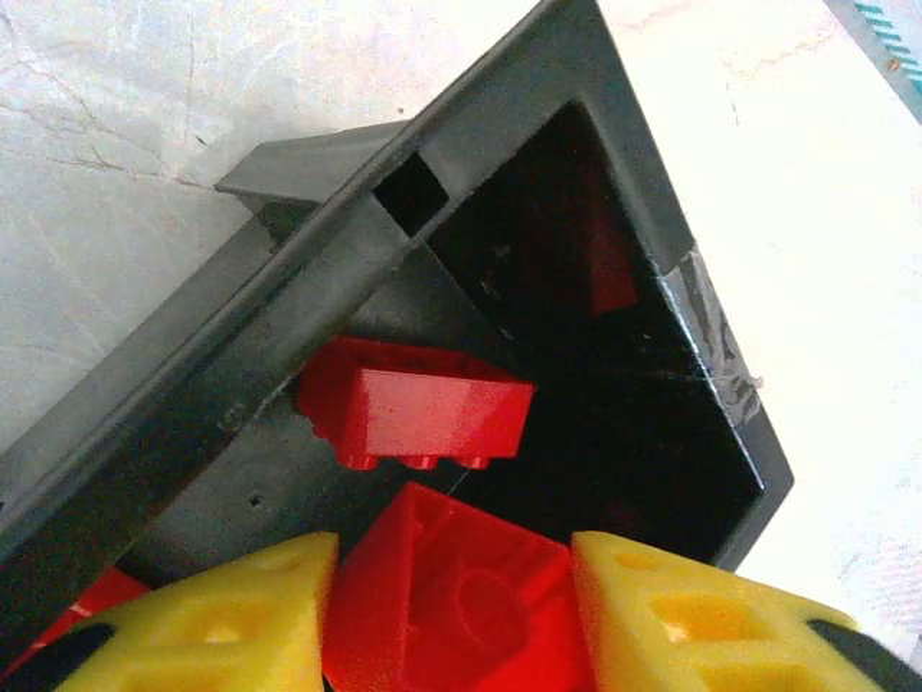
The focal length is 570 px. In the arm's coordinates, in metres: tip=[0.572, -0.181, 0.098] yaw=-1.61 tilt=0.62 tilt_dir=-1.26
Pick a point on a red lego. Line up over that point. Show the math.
Red lego: pixel (418, 404)
Spot straight below the gripper: (457, 562)
Offset right in the picture ≈ 0.010 m, ignoring height (the point only appears left of the landing spot because of the viewpoint)
Offset up in the picture ≈ 0.016 m
Picture right, in the arm's axes = (cos(yaw), sin(yaw)) = (cos(-1.61), sin(-1.61)) = (-0.039, -0.999)
Picture up, in the arm's axes = (-sin(yaw), cos(yaw)) = (0.999, -0.039)
Move = offset right × picture right + offset up × picture up = 0.010 × (-0.039, -0.999) + 0.016 × (0.999, -0.039) = (0.016, -0.011) m
Goal = tip + move = (0.572, -0.181) + (0.016, -0.011) = (0.588, -0.192) m
Distance to move = √(0.016² + (-0.011)²) = 0.019 m
Already lined up (within 0.02 m)? 0.019 < 0.02, so yes
